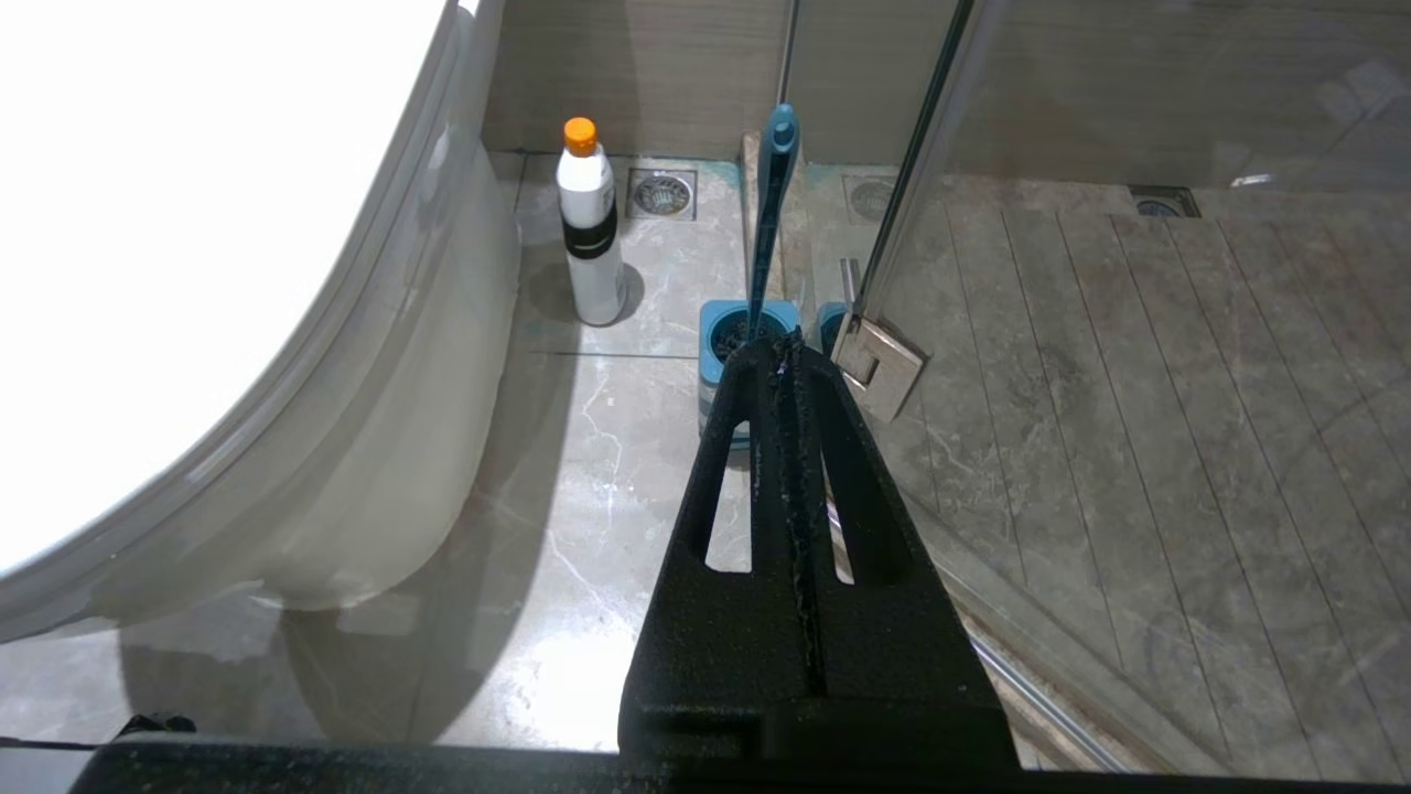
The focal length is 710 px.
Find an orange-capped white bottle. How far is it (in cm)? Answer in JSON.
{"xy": [589, 226], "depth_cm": 71.3}
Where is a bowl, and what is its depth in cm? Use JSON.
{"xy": [222, 277], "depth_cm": 38.9}
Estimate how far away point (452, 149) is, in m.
0.497
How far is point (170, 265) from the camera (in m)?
0.397
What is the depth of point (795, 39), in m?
0.814
